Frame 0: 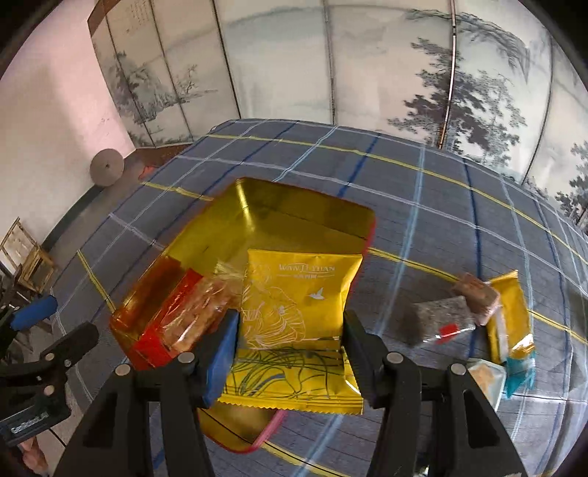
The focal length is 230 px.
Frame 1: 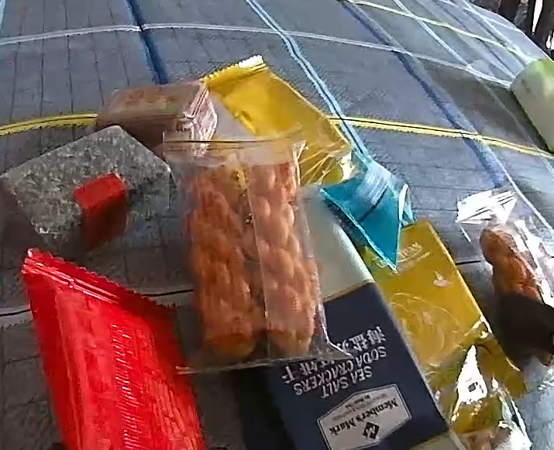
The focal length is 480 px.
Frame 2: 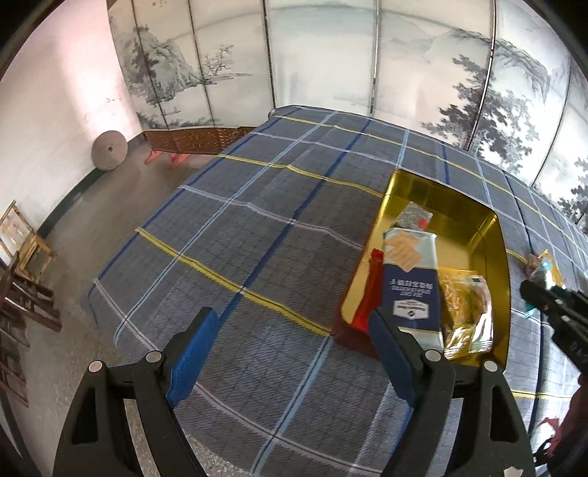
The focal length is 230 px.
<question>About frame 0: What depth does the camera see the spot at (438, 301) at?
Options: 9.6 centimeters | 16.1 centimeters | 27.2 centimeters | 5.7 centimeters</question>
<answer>16.1 centimeters</answer>
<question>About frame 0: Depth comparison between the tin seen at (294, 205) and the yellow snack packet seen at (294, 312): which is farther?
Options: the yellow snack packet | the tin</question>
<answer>the tin</answer>
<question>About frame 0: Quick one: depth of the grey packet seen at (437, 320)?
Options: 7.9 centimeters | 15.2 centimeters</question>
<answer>15.2 centimeters</answer>
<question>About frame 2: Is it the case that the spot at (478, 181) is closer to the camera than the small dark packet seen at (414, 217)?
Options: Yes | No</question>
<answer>No</answer>
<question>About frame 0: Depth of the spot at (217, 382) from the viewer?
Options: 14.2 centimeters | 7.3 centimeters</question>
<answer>7.3 centimeters</answer>
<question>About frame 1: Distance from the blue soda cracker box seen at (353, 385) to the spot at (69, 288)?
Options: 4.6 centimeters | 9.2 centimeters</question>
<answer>9.2 centimeters</answer>
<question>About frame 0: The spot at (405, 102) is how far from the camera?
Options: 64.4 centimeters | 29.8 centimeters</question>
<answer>64.4 centimeters</answer>
